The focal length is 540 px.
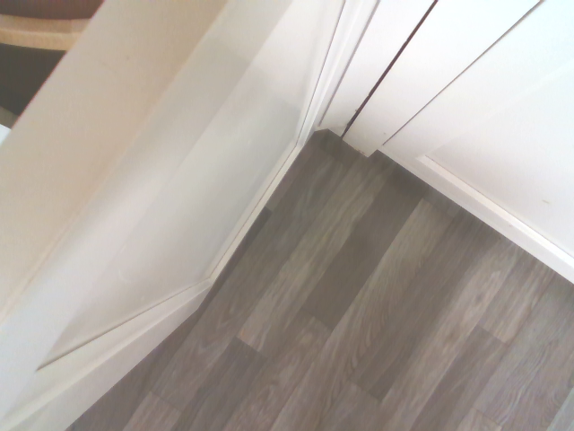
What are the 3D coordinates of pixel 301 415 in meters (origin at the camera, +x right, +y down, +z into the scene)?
(0.025, 0.321, 0.884)

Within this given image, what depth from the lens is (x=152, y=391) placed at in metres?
0.876

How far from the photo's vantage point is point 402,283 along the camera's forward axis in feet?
2.960

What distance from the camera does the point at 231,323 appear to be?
887 mm

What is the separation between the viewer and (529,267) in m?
0.914

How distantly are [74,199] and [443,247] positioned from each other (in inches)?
33.99

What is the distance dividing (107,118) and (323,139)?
2.677 feet

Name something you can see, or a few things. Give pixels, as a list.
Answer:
- door panel (161, 224)

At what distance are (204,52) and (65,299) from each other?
6.5 centimetres

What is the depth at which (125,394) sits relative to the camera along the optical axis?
2.863 feet

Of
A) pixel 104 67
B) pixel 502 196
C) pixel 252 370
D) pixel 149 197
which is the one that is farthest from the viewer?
pixel 252 370

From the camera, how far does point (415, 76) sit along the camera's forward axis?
555mm

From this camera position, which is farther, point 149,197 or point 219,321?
point 219,321

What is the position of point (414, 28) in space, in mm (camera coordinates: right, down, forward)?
(112, -164, 477)

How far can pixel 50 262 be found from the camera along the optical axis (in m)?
0.103

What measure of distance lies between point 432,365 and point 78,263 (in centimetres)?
86.0

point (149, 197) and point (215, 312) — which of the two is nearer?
point (149, 197)

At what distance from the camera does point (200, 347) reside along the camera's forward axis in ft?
2.897
